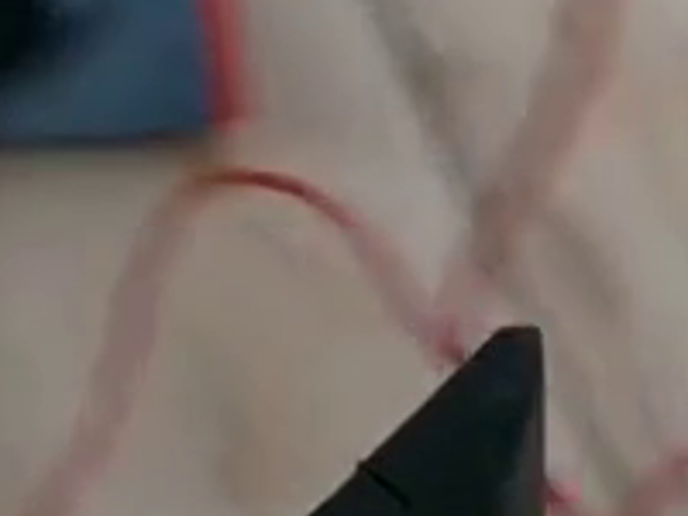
The distance between the camera and pixel (373, 325) comes out to 23 centimetres.
In camera coordinates, pixel (263, 507) has a depth of 20 centimetres.
From where the picture was taken, pixel (321, 43) is about 27 centimetres away.
The z-distance from the camera to pixel (53, 156) is 24 centimetres.
